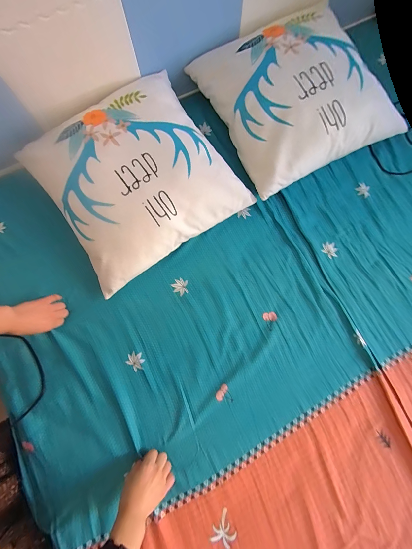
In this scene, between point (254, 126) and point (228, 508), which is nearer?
point (228, 508)

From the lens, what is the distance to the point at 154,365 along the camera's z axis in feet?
1.716

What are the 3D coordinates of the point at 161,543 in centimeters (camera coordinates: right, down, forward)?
(-8.3, 51.0, 44.0)

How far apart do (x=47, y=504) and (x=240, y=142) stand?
2.857 feet

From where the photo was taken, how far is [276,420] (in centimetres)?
49.7

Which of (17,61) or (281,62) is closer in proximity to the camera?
(17,61)

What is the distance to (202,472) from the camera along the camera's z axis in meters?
0.471

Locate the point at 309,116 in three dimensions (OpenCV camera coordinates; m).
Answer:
(0.230, -0.348, 0.533)

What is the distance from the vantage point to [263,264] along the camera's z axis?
583 millimetres

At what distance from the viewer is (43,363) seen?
0.509 m

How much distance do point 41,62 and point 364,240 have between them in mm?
818

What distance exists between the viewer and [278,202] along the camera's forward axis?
60.7 cm

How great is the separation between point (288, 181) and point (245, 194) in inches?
4.28

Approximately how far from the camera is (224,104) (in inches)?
22.24

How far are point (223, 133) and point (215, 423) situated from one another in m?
0.700

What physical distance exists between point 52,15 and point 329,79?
1.846 feet

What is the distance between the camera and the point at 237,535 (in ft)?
1.453

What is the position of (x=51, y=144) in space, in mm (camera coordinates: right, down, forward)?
(-335, -281, 522)

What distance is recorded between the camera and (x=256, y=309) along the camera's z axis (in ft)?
1.824

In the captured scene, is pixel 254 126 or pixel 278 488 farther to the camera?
pixel 254 126

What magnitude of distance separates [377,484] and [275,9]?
1.082 meters
